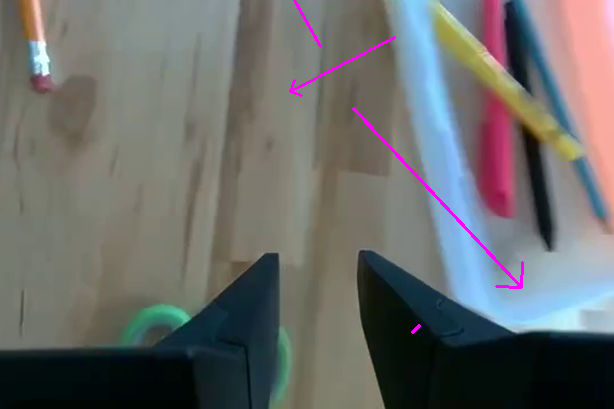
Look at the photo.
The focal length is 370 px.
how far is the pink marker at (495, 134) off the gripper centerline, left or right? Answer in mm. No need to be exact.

104 to the right

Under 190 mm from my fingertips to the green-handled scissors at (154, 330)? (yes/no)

yes

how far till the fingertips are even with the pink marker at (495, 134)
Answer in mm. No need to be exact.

102

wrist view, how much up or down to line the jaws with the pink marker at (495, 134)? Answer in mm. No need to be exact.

22 up

